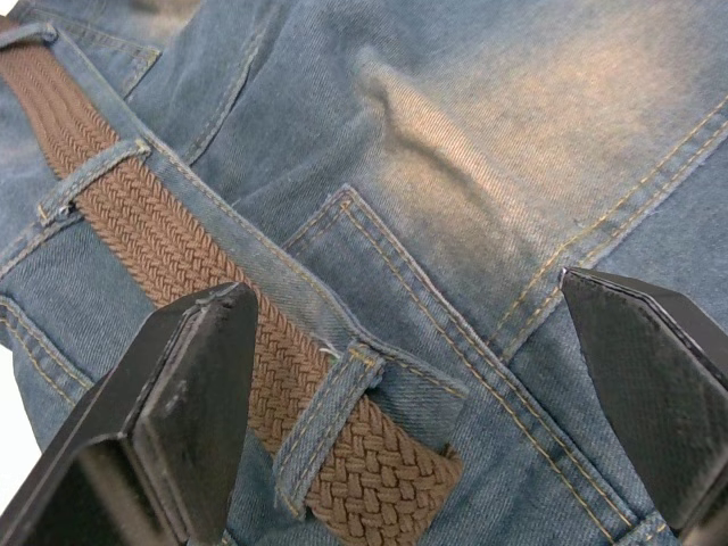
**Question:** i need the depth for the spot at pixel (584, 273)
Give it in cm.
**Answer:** 9.5 centimeters

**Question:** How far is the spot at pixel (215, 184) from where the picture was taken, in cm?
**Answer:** 16.9 centimeters

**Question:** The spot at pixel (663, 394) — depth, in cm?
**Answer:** 6.9 centimeters

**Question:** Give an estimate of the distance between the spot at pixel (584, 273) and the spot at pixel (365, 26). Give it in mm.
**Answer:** 135 millimeters

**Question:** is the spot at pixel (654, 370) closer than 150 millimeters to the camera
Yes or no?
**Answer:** yes

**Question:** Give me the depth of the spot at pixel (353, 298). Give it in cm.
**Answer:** 14.4 centimeters

